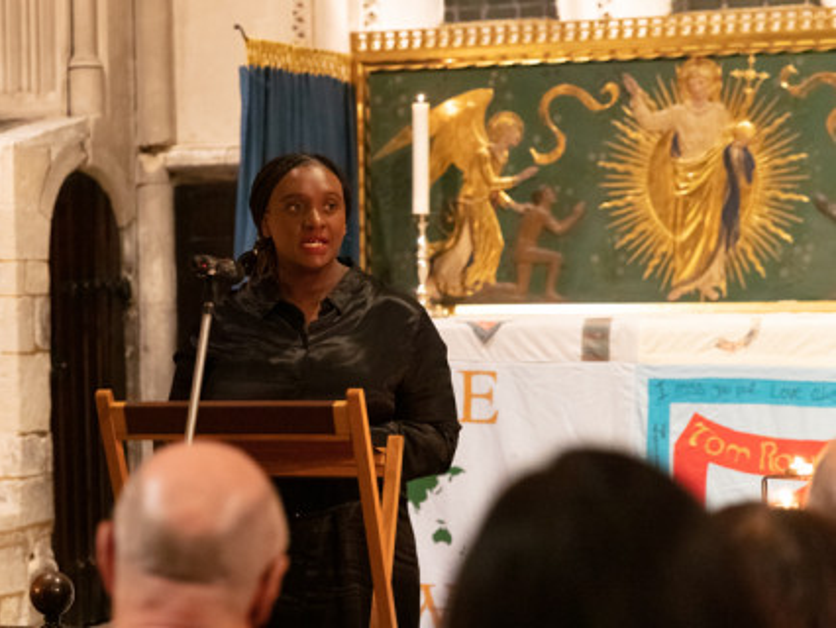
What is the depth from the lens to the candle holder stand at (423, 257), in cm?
738.3
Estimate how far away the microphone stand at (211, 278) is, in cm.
326.8
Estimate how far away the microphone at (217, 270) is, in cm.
335.0
